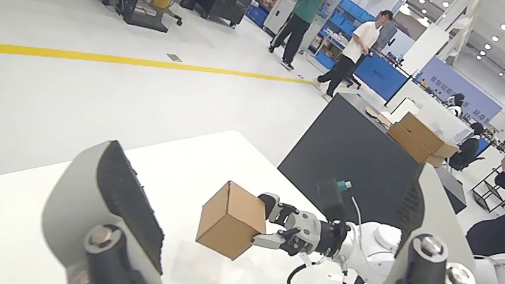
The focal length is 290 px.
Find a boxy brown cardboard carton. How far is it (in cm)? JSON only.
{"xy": [233, 217], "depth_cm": 43.5}
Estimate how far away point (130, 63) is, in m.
2.219
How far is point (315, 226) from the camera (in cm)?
49.8
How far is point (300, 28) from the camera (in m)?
4.719
